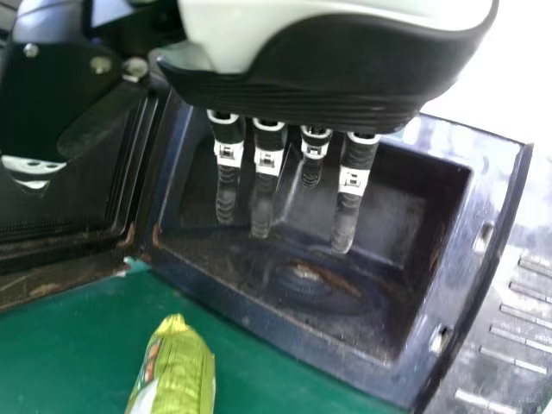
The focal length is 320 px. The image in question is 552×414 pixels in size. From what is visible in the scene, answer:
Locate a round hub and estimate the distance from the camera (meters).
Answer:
(304, 272), 0.421 meters

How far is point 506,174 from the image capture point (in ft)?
0.67

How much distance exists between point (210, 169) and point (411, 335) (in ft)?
1.04

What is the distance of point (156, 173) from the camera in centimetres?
35.7

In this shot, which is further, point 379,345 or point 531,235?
point 379,345

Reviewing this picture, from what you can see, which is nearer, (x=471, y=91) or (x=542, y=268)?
(x=542, y=268)

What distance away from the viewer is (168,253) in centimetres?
35.5

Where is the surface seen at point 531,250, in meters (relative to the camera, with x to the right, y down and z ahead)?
(0.166, 0.044, 0.172)

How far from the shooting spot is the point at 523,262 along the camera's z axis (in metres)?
0.17

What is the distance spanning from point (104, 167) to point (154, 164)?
0.07 m

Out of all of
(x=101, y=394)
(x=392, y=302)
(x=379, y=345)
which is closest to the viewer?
(x=101, y=394)

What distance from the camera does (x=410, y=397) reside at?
224 mm

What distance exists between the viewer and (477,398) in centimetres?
17.6

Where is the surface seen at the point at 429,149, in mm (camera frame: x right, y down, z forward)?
(114, -29, 237)

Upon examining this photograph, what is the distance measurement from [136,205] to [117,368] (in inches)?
7.62

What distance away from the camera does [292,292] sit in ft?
1.19

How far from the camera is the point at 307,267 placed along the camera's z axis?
44.1cm

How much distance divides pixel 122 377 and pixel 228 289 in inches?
5.79
